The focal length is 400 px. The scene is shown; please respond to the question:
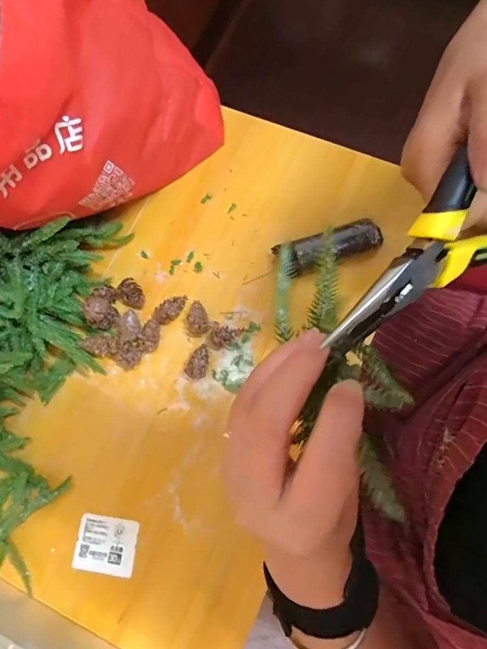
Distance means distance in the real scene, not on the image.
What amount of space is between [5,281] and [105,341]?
11.2 cm

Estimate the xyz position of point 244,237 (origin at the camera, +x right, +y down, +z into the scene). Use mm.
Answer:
(1, -99, 457)

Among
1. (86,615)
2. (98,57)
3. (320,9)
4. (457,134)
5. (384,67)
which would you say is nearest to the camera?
(457,134)

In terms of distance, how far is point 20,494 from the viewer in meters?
0.383

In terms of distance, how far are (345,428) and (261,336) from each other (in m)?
0.280

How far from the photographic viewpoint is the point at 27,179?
1.048 ft

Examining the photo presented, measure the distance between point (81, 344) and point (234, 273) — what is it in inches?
7.02

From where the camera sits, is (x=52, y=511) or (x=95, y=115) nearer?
(x=95, y=115)

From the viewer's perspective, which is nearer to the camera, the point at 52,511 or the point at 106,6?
the point at 106,6

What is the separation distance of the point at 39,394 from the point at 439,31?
0.690m

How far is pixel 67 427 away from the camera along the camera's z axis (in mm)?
418

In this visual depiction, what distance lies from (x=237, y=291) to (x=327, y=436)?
31.1 cm

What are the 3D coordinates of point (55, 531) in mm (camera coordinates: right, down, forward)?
(-186, 205, 398)

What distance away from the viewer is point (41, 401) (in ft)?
1.406

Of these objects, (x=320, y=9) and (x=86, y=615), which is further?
(x=320, y=9)

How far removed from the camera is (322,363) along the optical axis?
16.2cm

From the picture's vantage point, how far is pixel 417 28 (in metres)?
0.559

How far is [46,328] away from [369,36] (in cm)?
62.3

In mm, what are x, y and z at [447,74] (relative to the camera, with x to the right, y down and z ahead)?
(96, -117, 189)

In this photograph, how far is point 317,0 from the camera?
0.583m

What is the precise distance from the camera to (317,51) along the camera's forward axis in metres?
0.685

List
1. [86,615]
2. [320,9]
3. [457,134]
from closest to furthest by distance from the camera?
[457,134] → [86,615] → [320,9]

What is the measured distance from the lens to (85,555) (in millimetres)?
388
